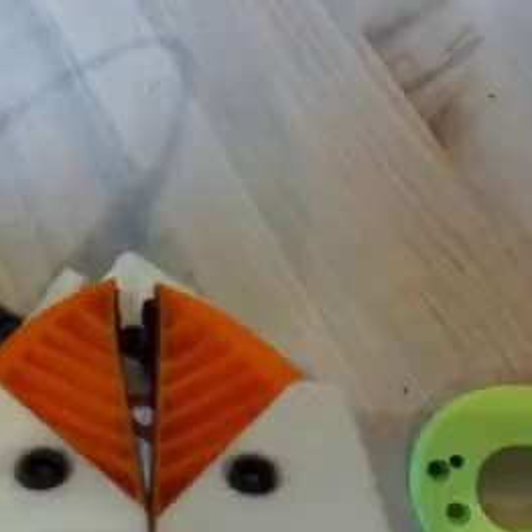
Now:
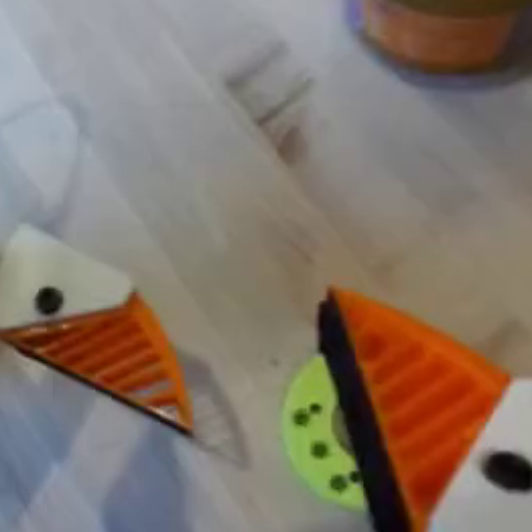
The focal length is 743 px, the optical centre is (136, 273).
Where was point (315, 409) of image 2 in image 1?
[457, 461]
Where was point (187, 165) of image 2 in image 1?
[315, 135]
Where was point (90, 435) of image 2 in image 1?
hidden
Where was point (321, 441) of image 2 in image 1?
[461, 501]
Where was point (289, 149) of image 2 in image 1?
[444, 126]
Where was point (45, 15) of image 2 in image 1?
out of view
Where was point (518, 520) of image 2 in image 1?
out of view
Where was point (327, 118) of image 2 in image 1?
[500, 91]
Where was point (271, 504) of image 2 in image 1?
out of view
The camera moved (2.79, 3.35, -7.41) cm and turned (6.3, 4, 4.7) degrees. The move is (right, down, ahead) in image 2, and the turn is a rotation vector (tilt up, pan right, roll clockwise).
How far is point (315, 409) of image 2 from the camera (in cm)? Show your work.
In image 1: (457, 461)
Lens distortion: small
Corrected for the turn = (457, 461) rotated by (-6.3, -4, -4.7) degrees = (424, 519)
Shift in y = 519 - 409 = 110 px
Pixels from centre = 519 - 273 = 246 px
Depth = (focal length · move down - pixels from centre · move ahead) / shift = (743 · 3.35 - 246 · (-7.41)) / 110 = (2489.05 - (-1822.86)) / 110 = 4311.91 / 110 = 39.2 cm
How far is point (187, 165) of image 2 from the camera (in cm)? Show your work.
In image 1: (315, 135)
Lens distortion: small
Corrected for the turn = (315, 135) rotated by (-6.3, -4, -4.7) degrees = (250, 208)
Shift in x = 250 - 187 = 63 px
Pixels from centre = 250 - 136 = 114 px
Depth = (focal length · move right - pixels from centre · move ahead) / shift = (743 · 2.79 - 114 · (-7.41)) / 63 = (2072.97 - (-844.74)) / 63 = 2917.71 / 63 = 46.3 cm
